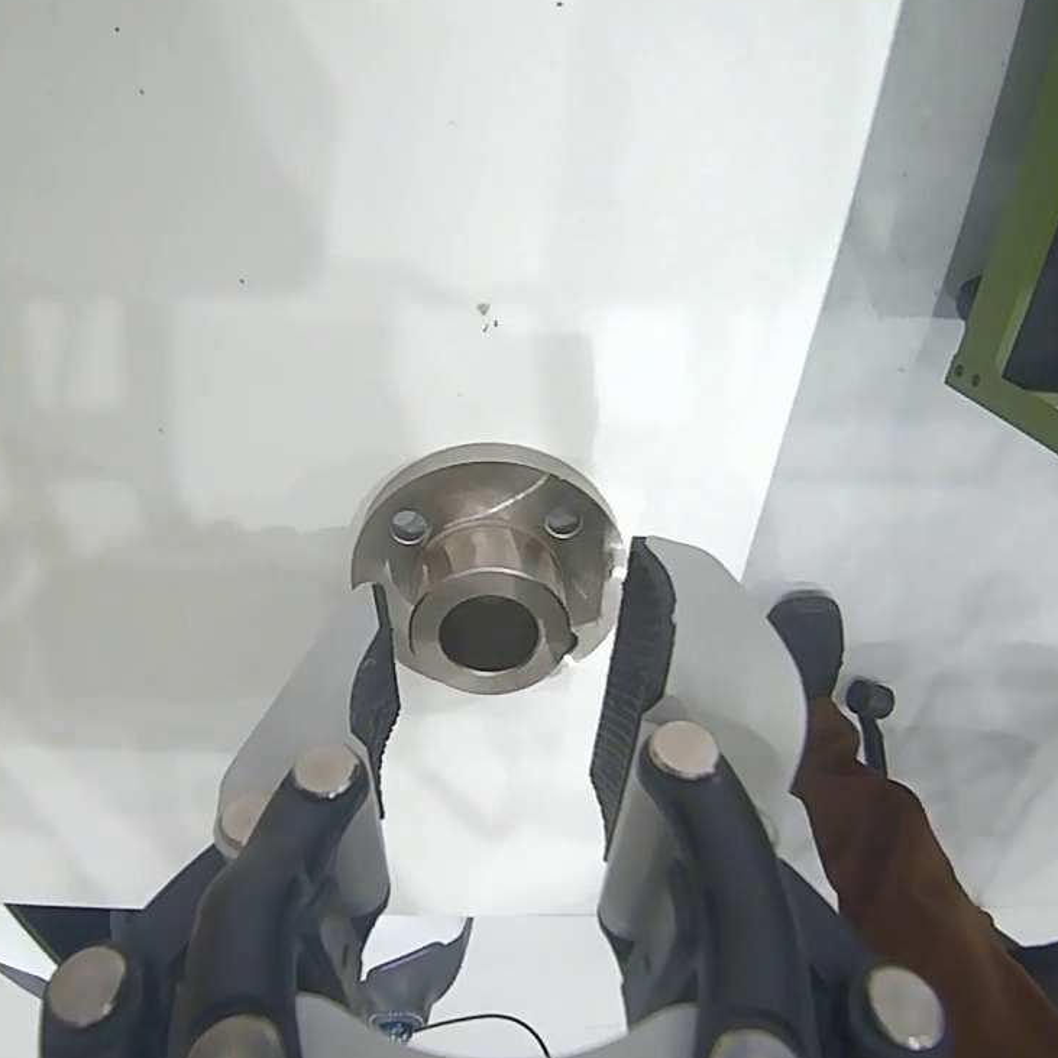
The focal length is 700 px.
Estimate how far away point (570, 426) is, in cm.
12.8
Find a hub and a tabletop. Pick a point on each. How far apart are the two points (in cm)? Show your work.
Hub: at (481, 573), depth ≈ 12.2 cm
Tabletop: at (193, 298), depth ≈ 11.4 cm
Difference across the image ≈ 6.6 cm
Depth difference = 12.2 - 11.4 = 0.8 cm
Total distance = √(difference across the image² + depth difference²) = √(6.6² + 0.8²) = 6.6 cm
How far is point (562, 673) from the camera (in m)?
0.164
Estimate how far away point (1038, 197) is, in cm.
51.6
